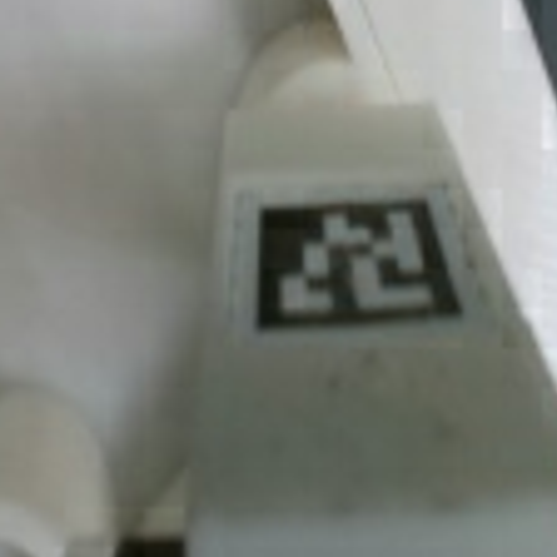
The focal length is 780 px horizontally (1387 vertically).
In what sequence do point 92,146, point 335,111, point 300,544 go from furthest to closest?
point 92,146, point 335,111, point 300,544

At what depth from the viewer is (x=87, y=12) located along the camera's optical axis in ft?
0.474

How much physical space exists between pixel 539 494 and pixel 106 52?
0.105 m

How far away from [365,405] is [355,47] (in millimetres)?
61

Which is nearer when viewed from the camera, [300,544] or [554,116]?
[300,544]

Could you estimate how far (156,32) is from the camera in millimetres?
146

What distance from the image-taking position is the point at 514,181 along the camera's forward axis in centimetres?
12.7

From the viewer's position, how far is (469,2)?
4.76 inches

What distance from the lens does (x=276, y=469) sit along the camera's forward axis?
2.47 inches

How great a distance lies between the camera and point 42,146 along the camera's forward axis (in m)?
0.148

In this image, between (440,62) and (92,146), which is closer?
(440,62)

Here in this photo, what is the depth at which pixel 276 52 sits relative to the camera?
14.0 cm

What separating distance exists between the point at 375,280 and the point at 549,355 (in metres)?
0.065

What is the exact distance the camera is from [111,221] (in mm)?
152

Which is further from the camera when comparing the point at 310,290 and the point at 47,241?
the point at 47,241

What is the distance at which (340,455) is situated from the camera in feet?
0.208

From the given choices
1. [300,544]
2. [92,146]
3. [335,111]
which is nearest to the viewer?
[300,544]

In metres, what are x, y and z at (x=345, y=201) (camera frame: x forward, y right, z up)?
(0.091, 0.008, 0.005)

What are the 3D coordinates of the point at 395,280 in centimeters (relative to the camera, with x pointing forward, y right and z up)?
(8.0, 1.2, 0.0)

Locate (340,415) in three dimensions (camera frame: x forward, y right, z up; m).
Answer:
(0.067, 0.005, -0.006)

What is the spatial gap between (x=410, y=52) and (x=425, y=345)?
5.5 centimetres

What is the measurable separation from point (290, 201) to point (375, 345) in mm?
22
